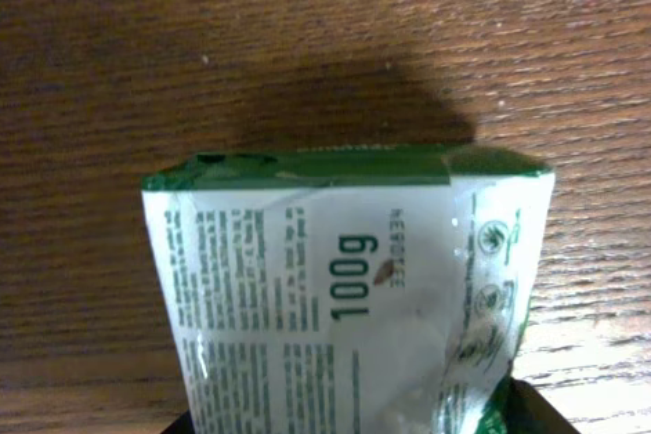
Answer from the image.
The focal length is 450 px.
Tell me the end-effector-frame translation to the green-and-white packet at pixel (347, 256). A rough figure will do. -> Right: 0 centimetres, then up: 5 centimetres, then back: 2 centimetres.
